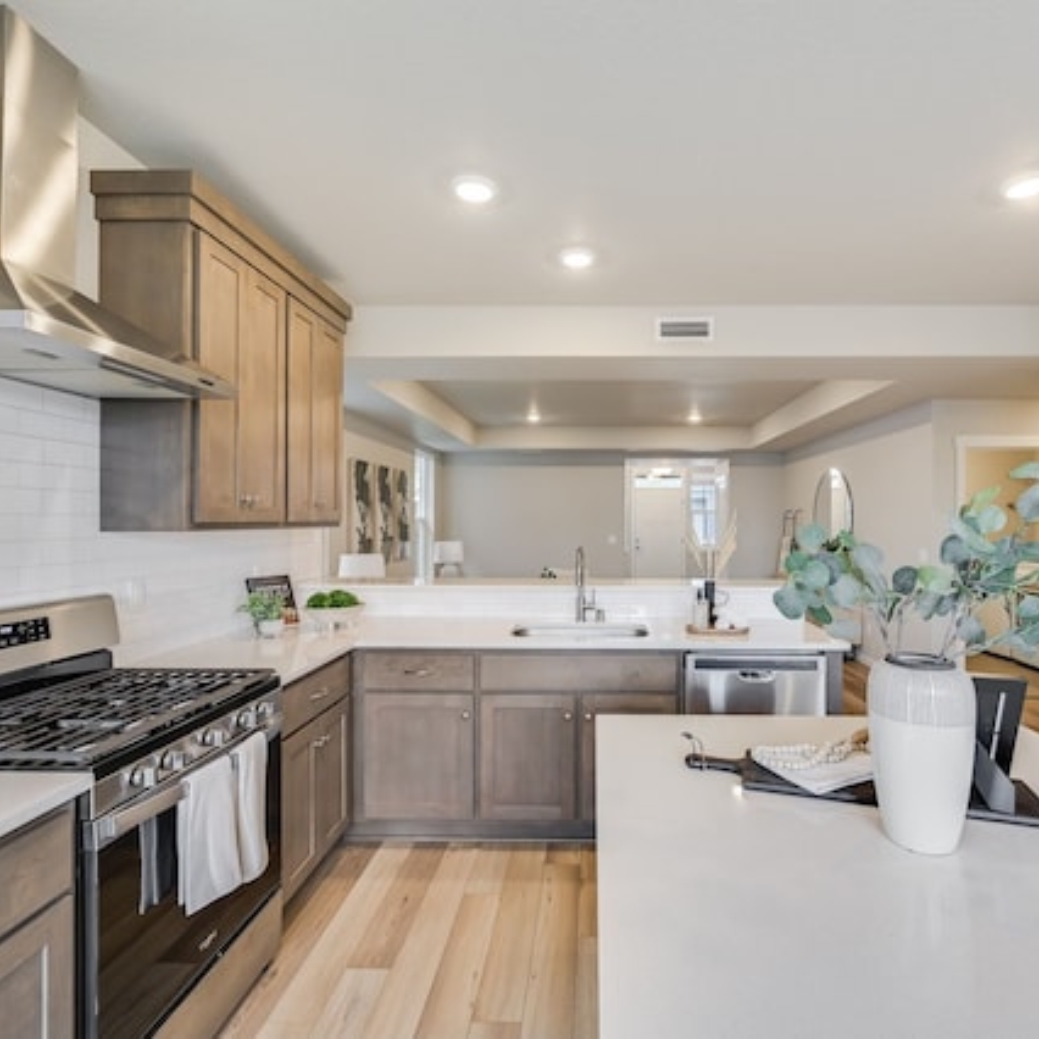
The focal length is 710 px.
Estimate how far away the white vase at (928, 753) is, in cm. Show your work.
Endpoints: (923, 654), (929, 855)
True size ≈ 31.0 cm
Size in pixels = sqrt((929 - 923)^2 + (855 - 654)^2) = 201 px
Depth = focal length * true size / size in pixels = 710 * 31.0 / 201 = 109.5 cm
